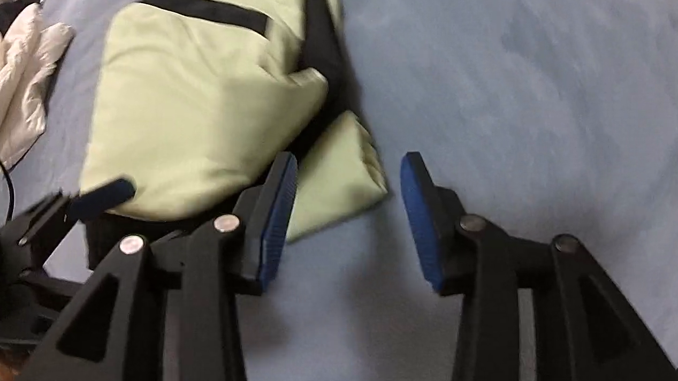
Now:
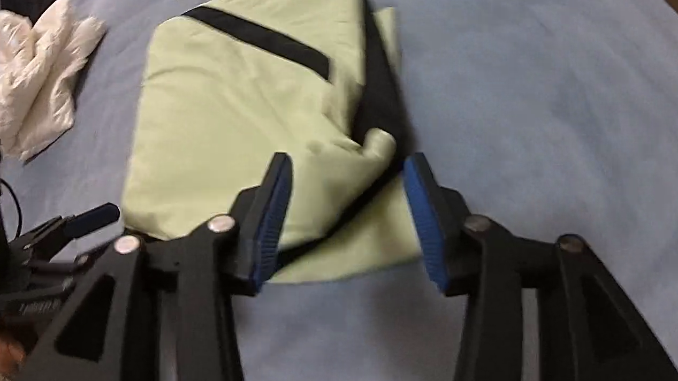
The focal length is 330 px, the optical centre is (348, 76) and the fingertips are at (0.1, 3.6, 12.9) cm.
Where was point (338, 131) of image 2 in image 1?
[278, 84]
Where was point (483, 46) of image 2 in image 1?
out of view
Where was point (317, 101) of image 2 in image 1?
[254, 57]
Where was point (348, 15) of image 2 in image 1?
out of view
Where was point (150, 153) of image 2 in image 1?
[104, 133]
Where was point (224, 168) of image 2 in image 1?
[169, 134]
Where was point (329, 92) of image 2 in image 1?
[266, 47]
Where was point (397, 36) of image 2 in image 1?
out of view
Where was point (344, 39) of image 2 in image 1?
out of view
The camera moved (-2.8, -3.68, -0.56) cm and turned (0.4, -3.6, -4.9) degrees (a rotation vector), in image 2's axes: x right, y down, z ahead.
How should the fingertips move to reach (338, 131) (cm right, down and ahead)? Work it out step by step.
Same point in image 1: (278, 84)
Lens distortion: small
With the camera's turn undone = (278, 84) rotated by (-0.4, 3.6, 4.9) degrees = (299, 81)
Disparity in y = 81 - 131 = -50 px
Pixels from centre = 81 - 76 = 5 px
Depth = (focal length × move down - pixels from centre × move ahead) / disparity = (330 × (-3.68) - 5 × (-0.56)) / (-50) = (-1214.4 - (-2.8)) / (-50) = -1211.6 / (-50) = 24.2 cm
Right of the camera = (x - centre x) × depth / focal length = (338 - 348) × 24.2 / 330 = -0.7 cm
Down from the camera = (y - centre y) × depth / focal length = (131 - 76) × 24.2 / 330 = 4.0 cm
Offset = (right, down, depth) - fingertips = (-0.7, 4.0, 24.2) - (0.1, 3.6, 12.9) = (-0.8, 0.4, 11.3) cm
Between the fingers? no
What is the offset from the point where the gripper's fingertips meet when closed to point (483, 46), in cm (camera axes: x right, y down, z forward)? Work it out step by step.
Same point in image 1: out of view, so can't triangulate
Depth ≈ 27.2 cm
Right of the camera ≈ 11.9 cm
Down from the camera ≈ -2.6 cm
Offset = (right, down, depth) - fingertips = (11.9, -2.6, 27.2) - (0.1, 3.6, 12.9) = (11.8, -6.2, 14.3) cm
Between the fingers? no
